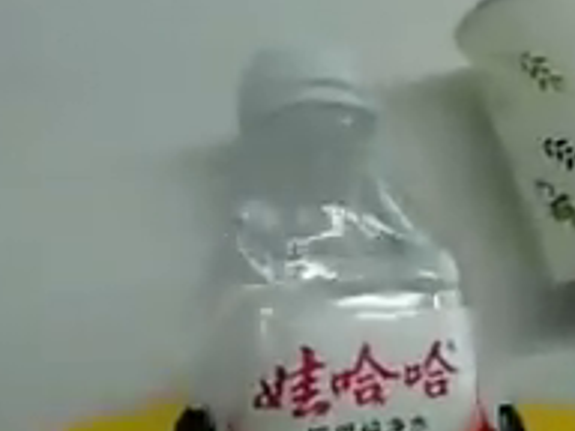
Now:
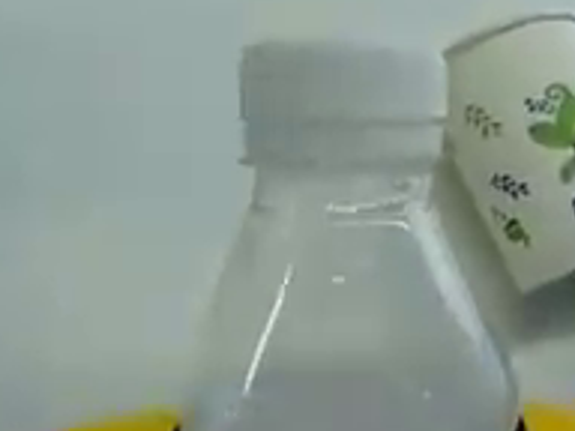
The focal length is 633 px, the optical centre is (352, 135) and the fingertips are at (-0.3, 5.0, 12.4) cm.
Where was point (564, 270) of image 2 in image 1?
out of view
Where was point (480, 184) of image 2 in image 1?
[526, 148]
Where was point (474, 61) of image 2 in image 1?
[534, 3]
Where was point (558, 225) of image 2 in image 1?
out of view
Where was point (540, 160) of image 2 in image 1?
out of view
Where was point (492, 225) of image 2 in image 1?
[532, 201]
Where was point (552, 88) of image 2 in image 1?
out of view
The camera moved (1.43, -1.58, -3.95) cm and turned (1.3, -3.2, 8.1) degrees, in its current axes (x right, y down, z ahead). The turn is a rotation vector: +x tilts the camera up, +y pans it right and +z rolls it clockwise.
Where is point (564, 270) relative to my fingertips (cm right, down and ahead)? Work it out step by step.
Match in image 1: out of view, so can't triangulate
Estimated depth ≈ 18.1 cm
Right of the camera ≈ 6.4 cm
Down from the camera ≈ 4.1 cm
From the fingertips = (right, down, depth) - fingertips = (6.4, 4.1, 18.1) - (-0.3, 5.0, 12.4) = (6.7, -0.9, 5.7) cm
Is that point where the fingertips would close? no
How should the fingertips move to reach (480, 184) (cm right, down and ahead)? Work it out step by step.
Match in image 1: (526, 148)
Lens distortion: small
With the camera's turn undone = (526, 148) rotated by (-1.3, 3.2, -8.1) degrees = (566, 135)
Shift in x = 566 - 480 = 86 px
Pixels from centre = 566 - 352 = 214 px
Depth = (focal length × move right - pixels from centre × move ahead) / shift = (633 × 1.43 - 214 × (-3.95)) / 86 = (905.19 - (-845.3)) / 86 = 1750.49 / 86 = 20.4 cm
Right of the camera = (x - centre x) × depth / focal length = (480 - 352) × 20.4 / 633 = 4.1 cm
Down from the camera = (y - centre y) × depth / focal length = (184 - 135) × 20.4 / 633 = 1.6 cm
From the fingertips = (right, down, depth) - fingertips = (4.1, 1.6, 20.4) - (-0.3, 5.0, 12.4) = (4.4, -3.4, 8.0) cm
Is that point where the fingertips would close? no
